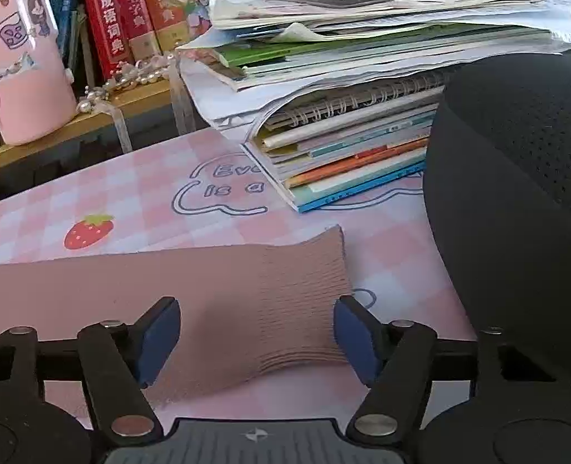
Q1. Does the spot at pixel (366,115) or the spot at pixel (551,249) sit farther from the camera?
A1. the spot at pixel (366,115)

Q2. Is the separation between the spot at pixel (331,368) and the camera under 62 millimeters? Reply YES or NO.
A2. NO

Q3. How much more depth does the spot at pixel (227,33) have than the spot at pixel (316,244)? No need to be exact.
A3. roughly 37 millimeters

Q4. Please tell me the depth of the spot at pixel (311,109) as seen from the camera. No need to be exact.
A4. roughly 207 millimeters

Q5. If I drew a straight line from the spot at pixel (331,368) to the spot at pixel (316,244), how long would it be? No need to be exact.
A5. roughly 69 millimeters

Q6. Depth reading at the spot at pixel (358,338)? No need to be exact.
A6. roughly 103 millimeters

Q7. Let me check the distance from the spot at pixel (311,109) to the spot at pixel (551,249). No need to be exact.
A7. roughly 139 millimeters

